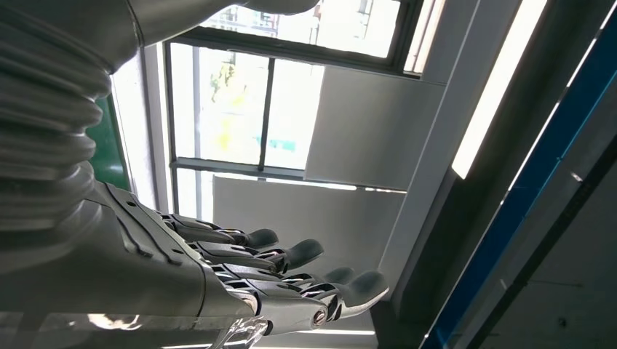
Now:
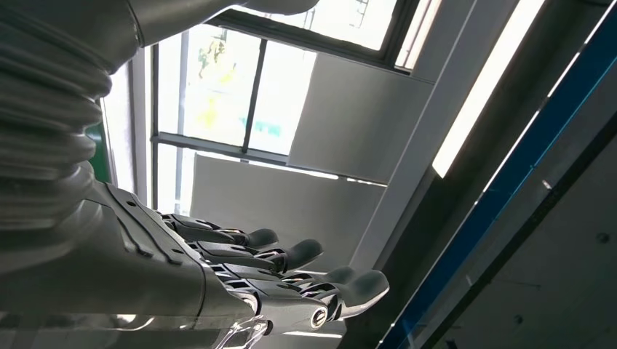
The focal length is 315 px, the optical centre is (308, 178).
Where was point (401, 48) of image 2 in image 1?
[408, 53]
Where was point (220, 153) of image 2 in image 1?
[238, 172]
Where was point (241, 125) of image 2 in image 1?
[256, 143]
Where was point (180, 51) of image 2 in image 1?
[192, 78]
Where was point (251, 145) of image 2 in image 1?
[267, 163]
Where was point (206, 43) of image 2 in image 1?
[216, 68]
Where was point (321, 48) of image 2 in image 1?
[328, 61]
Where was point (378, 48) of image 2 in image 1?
[385, 55]
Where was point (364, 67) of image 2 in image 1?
[373, 75]
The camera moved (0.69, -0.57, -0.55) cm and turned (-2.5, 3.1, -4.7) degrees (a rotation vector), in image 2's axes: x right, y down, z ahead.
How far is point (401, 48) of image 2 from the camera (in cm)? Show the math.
Match in image 1: (408, 53)
Lens distortion: small
With the camera's turn undone = (408, 53) rotated by (2.5, -3.1, 4.7) degrees = (402, 47)
Disparity in x = 402 − 401 = 1 px, too small to triangulate
Estimated depth ≈ 270.3 cm
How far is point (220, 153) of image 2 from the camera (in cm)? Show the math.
Match in image 1: (238, 172)
Lens distortion: small
With the camera's turn undone = (238, 172) rotated by (2.5, -3.1, 4.7) degrees = (221, 152)
Disparity in x = 221 − 220 = 1 px, too small to triangulate
Estimated depth ≈ 306.6 cm
